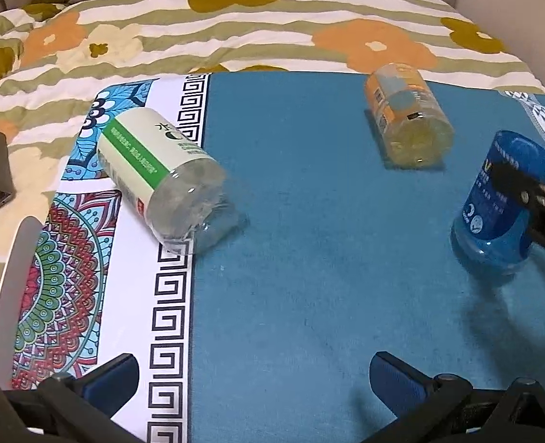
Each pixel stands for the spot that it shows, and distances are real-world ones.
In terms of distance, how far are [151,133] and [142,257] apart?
8.7 centimetres

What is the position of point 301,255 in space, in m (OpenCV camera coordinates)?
(0.020, 0.023, 0.245)

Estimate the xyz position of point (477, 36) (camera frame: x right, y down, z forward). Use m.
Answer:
(0.591, -0.559, 0.823)

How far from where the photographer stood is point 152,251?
245 millimetres

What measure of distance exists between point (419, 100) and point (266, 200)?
145mm

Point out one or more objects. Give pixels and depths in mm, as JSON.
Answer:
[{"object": "orange-yellow cup", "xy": [410, 118], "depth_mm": 250}, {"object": "flowered quilt", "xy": [165, 36], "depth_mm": 800}, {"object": "mat", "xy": [309, 277], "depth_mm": 235}, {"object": "green-labelled cup", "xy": [160, 181], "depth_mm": 204}]

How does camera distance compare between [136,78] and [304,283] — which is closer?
[304,283]

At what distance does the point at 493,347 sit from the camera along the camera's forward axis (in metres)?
0.206

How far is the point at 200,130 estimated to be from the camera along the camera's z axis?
1.033 feet

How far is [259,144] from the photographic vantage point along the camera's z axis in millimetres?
304

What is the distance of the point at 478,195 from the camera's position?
20.8cm

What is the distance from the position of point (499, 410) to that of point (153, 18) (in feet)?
3.490

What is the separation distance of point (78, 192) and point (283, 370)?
0.722ft

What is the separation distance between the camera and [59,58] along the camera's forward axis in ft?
2.573

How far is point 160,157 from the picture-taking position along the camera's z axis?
212mm

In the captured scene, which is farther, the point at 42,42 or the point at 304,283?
the point at 42,42

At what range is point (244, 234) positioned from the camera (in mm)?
253

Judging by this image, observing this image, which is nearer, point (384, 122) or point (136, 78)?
point (384, 122)
